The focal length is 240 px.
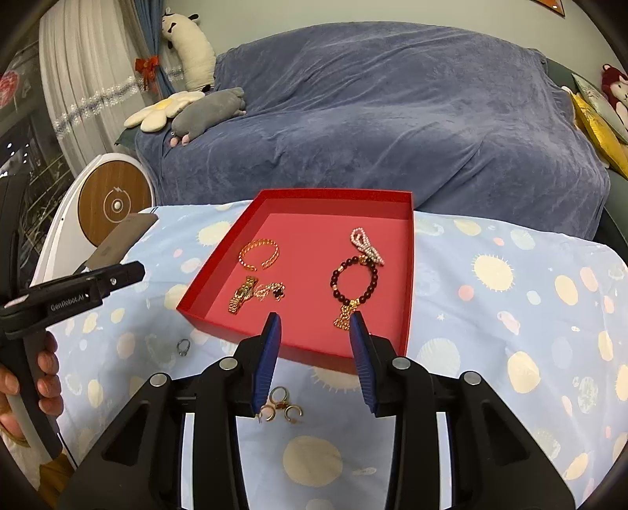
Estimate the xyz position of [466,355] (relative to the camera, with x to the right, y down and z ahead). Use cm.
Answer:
(15.4, 10.2, 19.3)

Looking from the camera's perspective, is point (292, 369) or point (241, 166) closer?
point (292, 369)

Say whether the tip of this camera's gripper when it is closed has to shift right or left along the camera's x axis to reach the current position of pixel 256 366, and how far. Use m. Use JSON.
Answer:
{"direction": "left", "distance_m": 0.021}

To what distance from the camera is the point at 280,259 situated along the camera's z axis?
1.091 feet

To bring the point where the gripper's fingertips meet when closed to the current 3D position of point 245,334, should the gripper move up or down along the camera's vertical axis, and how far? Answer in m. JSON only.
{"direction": "down", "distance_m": 0.036}

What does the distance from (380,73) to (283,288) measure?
1.068 metres

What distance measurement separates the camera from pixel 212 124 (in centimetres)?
101.4

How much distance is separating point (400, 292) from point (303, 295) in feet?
0.370

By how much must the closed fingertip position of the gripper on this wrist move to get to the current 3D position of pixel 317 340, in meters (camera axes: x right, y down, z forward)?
(0.002, 0.052, 0.110)

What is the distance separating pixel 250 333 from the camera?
0.663 feet

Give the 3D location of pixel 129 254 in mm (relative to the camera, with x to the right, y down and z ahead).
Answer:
(-404, -2, 417)

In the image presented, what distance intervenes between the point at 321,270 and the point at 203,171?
2.918ft

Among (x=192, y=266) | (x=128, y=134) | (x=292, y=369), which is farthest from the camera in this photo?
(x=128, y=134)

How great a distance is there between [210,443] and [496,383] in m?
0.248

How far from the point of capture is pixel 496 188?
595 millimetres

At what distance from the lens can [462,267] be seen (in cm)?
26.7

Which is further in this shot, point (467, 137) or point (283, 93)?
point (283, 93)

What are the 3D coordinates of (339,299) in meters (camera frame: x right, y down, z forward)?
(0.028, 0.050, 0.267)

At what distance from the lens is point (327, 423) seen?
177mm

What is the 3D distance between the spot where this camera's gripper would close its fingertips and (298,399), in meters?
0.122

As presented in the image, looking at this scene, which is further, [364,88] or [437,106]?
[364,88]

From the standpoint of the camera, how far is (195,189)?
39.51 inches

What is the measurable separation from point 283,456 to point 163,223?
51.7 cm

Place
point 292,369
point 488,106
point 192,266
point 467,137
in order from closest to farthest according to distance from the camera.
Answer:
1. point 292,369
2. point 192,266
3. point 467,137
4. point 488,106

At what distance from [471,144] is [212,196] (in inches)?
41.01

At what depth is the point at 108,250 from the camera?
1.390 feet

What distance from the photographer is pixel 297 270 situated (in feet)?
1.031
